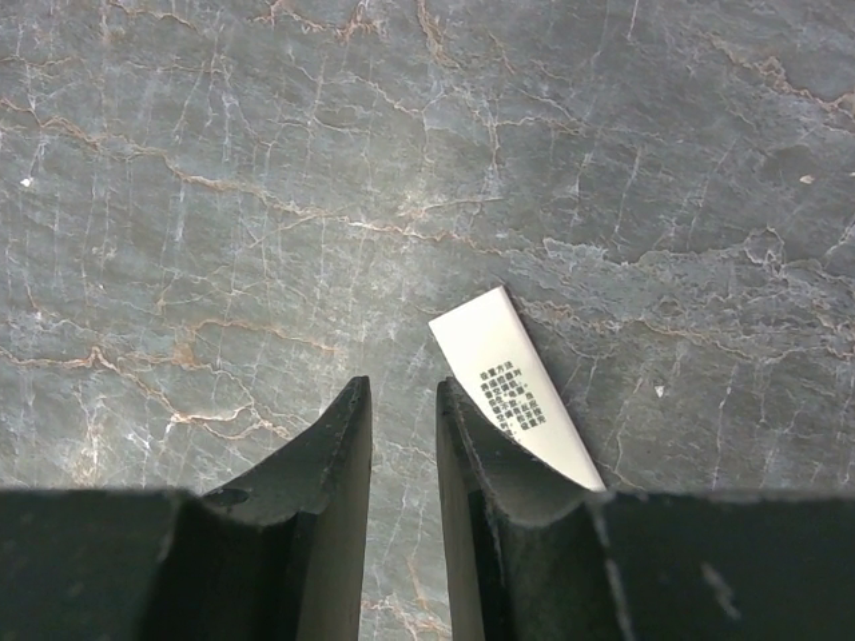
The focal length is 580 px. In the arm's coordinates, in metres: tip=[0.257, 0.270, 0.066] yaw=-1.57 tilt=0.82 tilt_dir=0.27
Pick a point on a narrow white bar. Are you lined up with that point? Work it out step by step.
Narrow white bar: at (481, 334)
Going straight down, the gripper lands at: (447, 355)
Error right in the picture ~ 0.012 m
Error up in the picture ~ 0.008 m
Picture right, in the arm's axes = (cos(yaw), sin(yaw)) = (cos(-1.57), sin(-1.57)) = (0.001, -1.000)
Picture up, in the arm's axes = (-sin(yaw), cos(yaw)) = (1.000, 0.001)
Move = error right * picture right + error up * picture up = 0.012 * (0.001, -1.000) + 0.008 * (1.000, 0.001) = (0.008, -0.012) m
Target = tip + move = (0.257, 0.270) + (0.008, -0.012) = (0.265, 0.258) m
Length of the move = sqrt(0.008**2 + (-0.012)**2) = 0.014 m
Lined up (within 0.02 m)? 0.014 < 0.02, so yes
